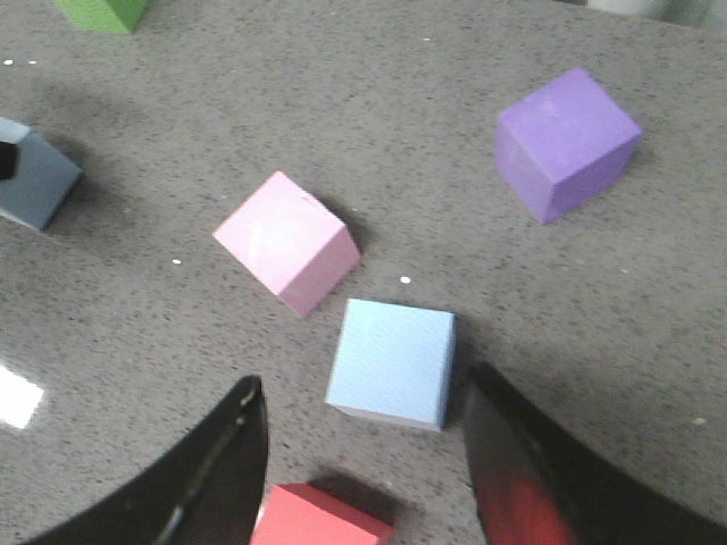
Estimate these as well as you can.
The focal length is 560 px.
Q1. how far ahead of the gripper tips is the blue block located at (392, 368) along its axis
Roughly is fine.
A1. The blue block located at (392, 368): 6 in.

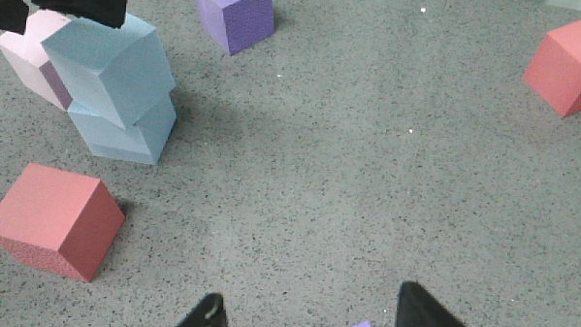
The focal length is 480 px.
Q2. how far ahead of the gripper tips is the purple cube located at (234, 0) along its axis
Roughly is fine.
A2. The purple cube located at (234, 0): 16 in.

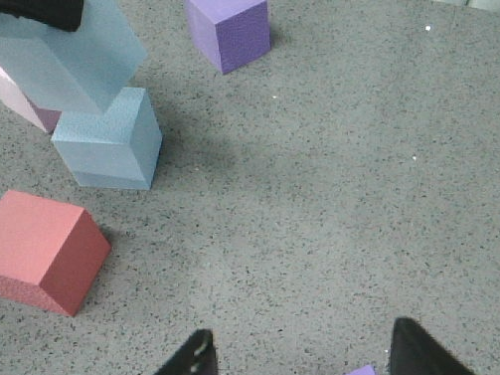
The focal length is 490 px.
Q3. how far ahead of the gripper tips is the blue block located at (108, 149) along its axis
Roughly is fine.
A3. The blue block located at (108, 149): 11 in.

